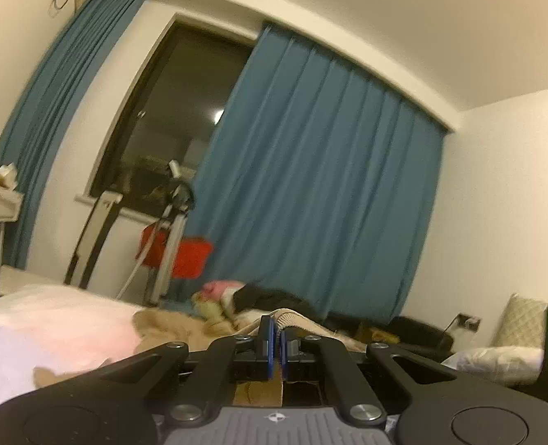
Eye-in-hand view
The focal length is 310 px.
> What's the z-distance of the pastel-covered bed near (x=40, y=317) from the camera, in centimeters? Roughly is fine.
41
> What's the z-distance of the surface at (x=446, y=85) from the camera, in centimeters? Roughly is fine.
193
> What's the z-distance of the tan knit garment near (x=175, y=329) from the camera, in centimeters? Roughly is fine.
60
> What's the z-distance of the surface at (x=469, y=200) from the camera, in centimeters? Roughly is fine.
183
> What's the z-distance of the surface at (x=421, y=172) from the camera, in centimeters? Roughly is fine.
212
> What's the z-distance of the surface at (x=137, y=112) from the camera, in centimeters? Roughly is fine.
178
